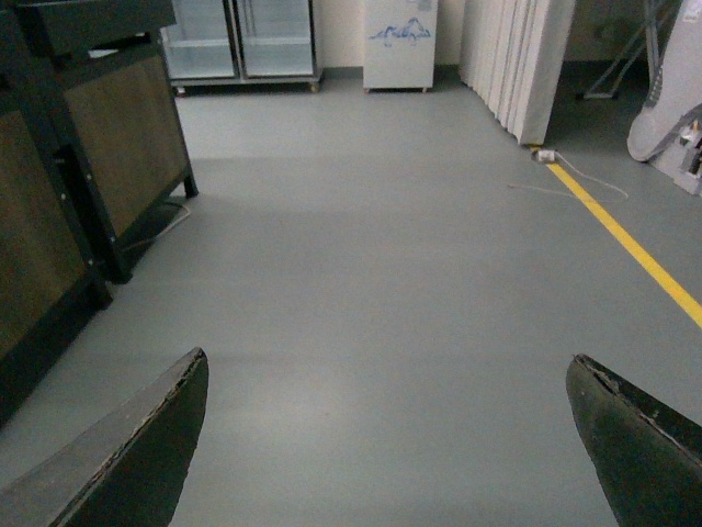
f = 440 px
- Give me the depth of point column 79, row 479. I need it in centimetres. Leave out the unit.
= 6.2
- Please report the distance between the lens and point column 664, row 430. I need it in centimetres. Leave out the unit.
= 7.3
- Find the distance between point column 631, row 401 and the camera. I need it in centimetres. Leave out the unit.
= 8.0
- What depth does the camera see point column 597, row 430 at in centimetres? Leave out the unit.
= 8.8
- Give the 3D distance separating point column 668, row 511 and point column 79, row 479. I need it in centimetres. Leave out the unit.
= 9.3
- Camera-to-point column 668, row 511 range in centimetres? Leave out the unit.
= 7.2
